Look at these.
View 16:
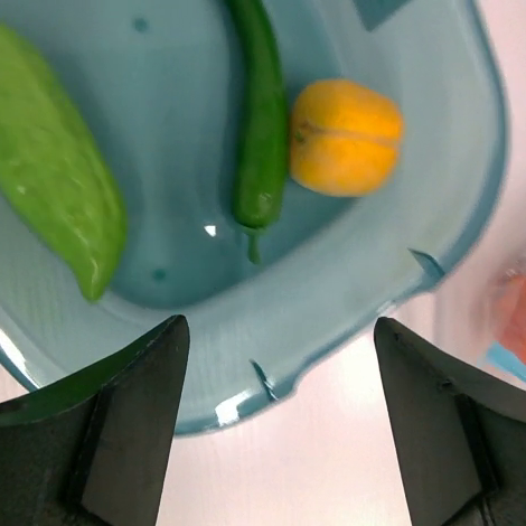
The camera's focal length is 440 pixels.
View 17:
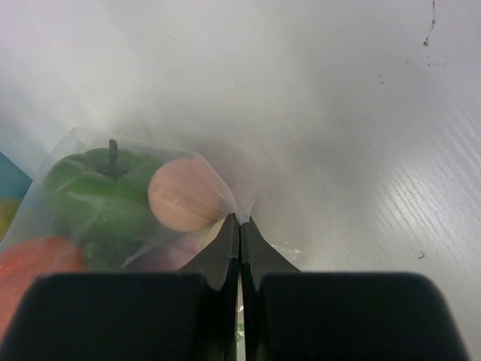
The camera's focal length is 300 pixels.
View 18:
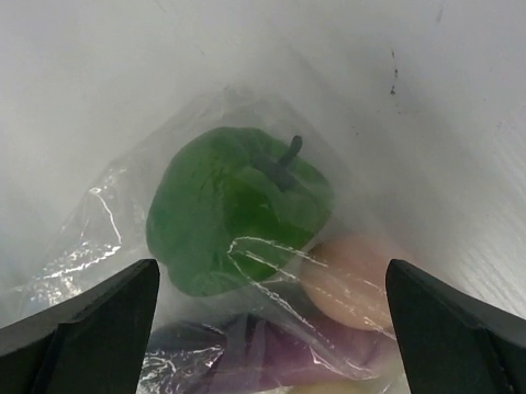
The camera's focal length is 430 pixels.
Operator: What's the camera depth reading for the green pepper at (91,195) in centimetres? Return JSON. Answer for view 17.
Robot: {"estimate_cm": 18.4}
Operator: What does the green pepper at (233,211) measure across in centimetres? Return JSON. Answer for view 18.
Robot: {"estimate_cm": 8.6}
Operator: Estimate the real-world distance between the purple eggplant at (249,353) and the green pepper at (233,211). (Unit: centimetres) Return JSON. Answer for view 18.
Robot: {"estimate_cm": 8.5}
